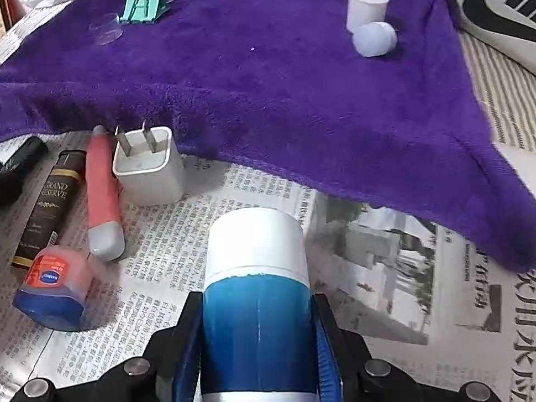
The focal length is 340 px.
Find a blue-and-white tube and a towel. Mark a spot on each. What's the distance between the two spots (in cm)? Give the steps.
Blue-and-white tube: pixel (257, 358), depth ≈ 8.8 cm
Towel: pixel (251, 68), depth ≈ 20.4 cm
Offset across the image ≈ 13.4 cm
Depth offset = 20.4 - 8.8 = 11.6 cm
Straight-line distance = √(offset across the image² + depth offset²) = √(13.4² + 11.6²) = 17.7 cm
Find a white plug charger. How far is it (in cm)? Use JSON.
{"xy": [147, 163], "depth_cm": 14.1}
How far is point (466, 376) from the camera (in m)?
0.107
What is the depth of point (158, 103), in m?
0.151
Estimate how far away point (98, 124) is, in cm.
18.0
